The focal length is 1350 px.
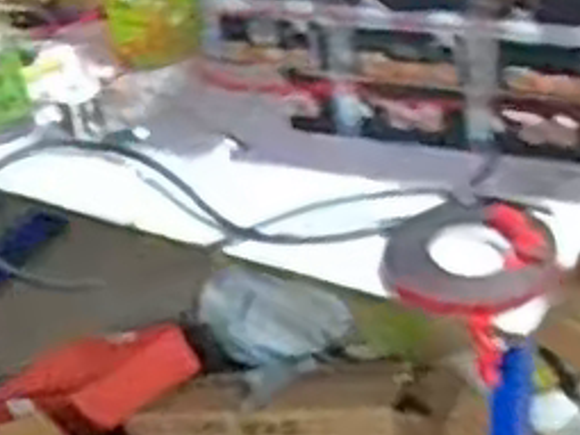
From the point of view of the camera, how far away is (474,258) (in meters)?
1.271

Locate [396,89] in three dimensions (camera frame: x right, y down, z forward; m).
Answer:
(0.115, -0.136, 1.443)

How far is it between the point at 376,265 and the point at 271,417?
62.8 centimetres

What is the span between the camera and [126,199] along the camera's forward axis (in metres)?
1.410

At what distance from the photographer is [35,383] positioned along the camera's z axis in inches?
77.98

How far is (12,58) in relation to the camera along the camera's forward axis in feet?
4.980

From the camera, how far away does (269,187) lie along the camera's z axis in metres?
1.442

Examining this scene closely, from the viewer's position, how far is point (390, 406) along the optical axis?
5.947 feet

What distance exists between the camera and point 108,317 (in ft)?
7.286

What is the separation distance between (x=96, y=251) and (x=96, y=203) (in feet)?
2.597

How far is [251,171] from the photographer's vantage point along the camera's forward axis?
1.444 metres

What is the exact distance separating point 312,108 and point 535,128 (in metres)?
0.250

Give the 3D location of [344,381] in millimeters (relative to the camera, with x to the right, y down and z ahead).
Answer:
(76, 228, 1863)

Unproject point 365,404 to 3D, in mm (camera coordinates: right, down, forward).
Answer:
(103, 255, 1826)

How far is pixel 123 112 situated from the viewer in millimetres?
1525
